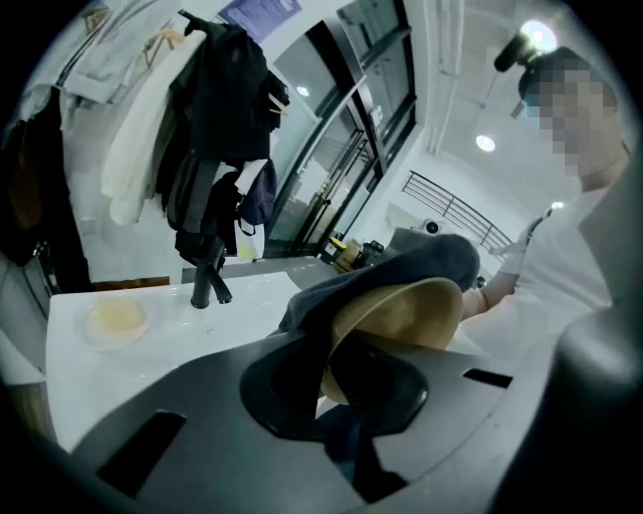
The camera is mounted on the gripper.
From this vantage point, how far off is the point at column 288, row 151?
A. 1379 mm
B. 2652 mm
A
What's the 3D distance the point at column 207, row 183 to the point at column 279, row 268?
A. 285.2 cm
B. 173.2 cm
B
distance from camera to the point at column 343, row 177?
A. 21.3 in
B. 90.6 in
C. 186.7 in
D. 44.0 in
B
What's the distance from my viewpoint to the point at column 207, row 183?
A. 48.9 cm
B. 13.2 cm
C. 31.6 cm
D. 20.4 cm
A
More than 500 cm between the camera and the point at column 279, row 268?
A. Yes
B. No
B
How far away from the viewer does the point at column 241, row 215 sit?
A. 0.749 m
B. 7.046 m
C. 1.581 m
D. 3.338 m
A
